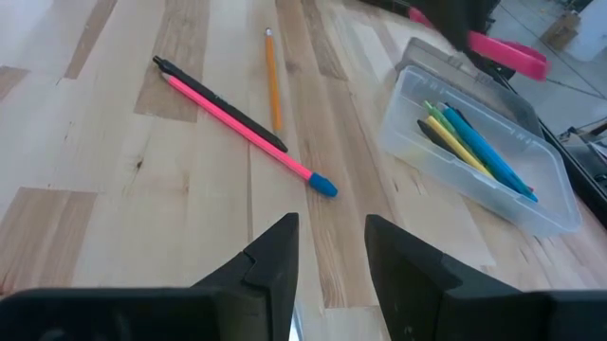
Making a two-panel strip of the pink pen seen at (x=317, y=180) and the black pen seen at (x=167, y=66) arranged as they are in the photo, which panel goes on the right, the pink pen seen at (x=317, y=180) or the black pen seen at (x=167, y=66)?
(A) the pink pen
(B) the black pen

(A)

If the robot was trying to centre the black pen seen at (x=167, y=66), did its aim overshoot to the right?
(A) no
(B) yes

(B)

